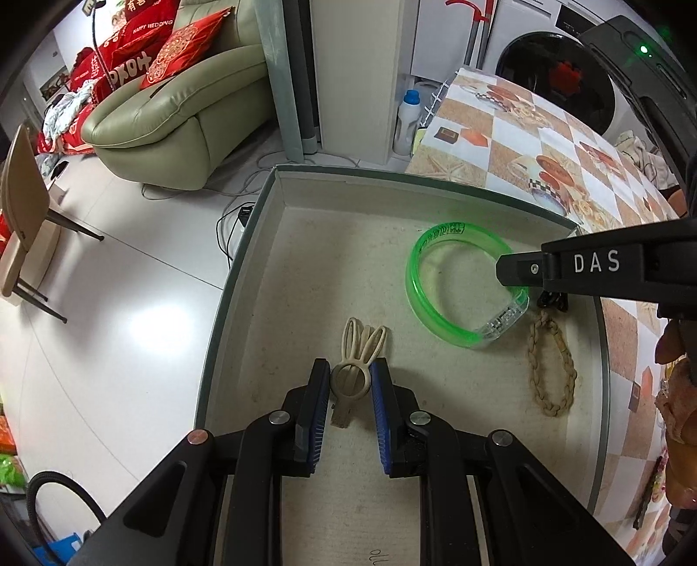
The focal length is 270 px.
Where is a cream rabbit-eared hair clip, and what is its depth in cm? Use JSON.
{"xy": [355, 370], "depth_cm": 12.8}
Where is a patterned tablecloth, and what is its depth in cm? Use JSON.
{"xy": [514, 144], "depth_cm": 21.6}
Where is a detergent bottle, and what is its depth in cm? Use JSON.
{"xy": [407, 122], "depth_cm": 83.7}
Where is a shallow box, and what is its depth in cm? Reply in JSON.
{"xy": [262, 244], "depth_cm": 14.2}
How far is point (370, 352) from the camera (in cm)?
13.3
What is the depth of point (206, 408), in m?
0.095
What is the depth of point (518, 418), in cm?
11.9
